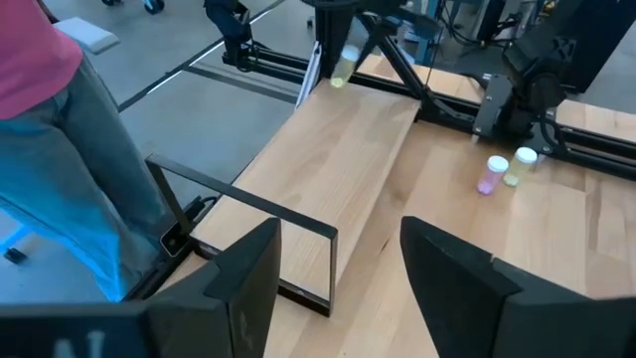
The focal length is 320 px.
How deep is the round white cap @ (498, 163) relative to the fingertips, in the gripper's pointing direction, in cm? 33.8 cm.
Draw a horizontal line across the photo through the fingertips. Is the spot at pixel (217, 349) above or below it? Below.
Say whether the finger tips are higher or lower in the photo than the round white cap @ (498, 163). Lower.
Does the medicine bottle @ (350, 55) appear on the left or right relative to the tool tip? Right.
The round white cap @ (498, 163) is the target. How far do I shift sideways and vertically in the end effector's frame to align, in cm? Right by 24.9 cm / down by 8.7 cm.
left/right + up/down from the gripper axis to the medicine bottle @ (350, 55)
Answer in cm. Right by 3.5 cm / up by 5.7 cm.
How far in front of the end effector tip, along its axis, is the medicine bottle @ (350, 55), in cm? 37.8 cm.
